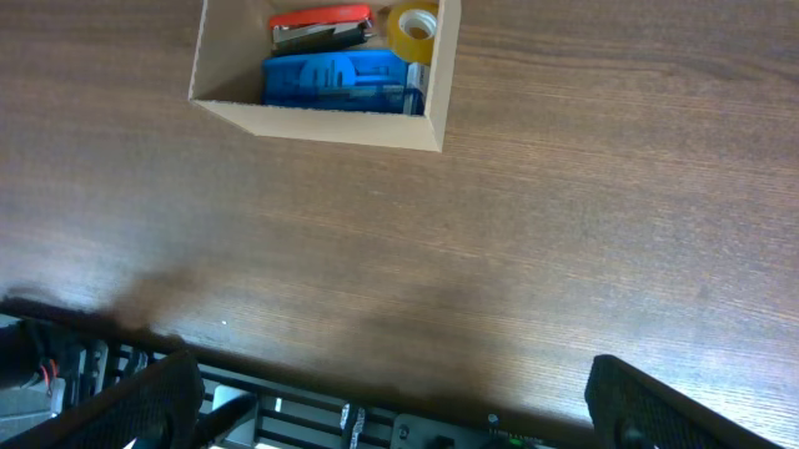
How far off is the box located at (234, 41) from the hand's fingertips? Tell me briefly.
I'd put it at 35.9 centimetres.

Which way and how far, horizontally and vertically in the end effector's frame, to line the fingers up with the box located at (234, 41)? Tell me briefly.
Move 14.6 centimetres to the left and 7.0 centimetres up.

